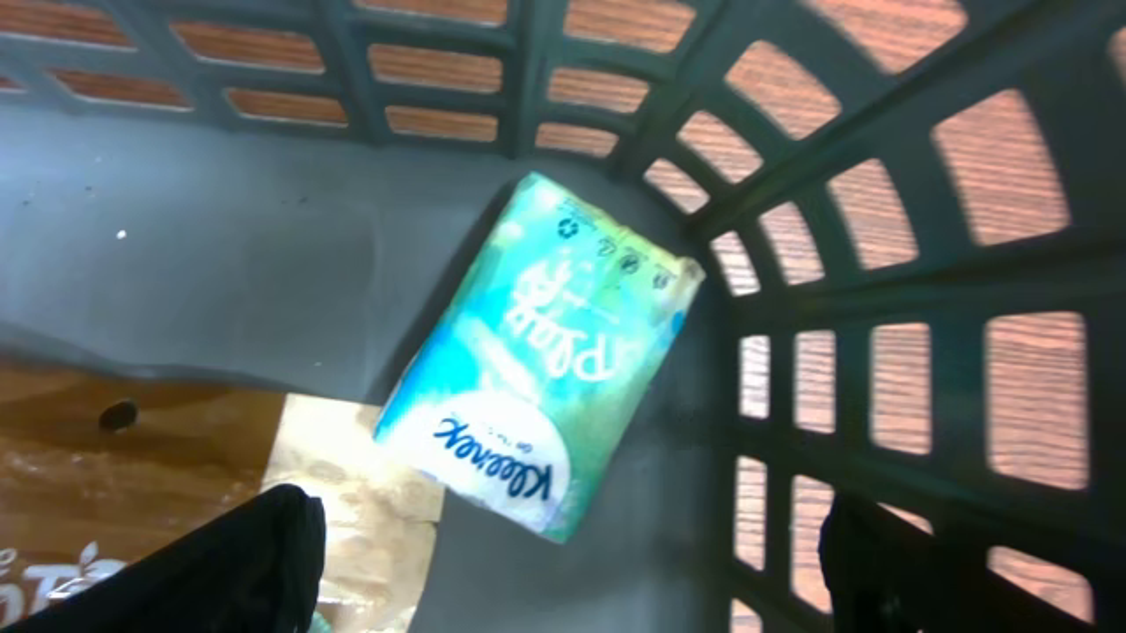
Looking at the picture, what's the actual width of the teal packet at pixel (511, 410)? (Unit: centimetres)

5.0 centimetres.

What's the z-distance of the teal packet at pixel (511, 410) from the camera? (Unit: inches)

5.2 inches.

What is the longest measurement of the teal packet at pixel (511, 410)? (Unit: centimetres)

7.3 centimetres.

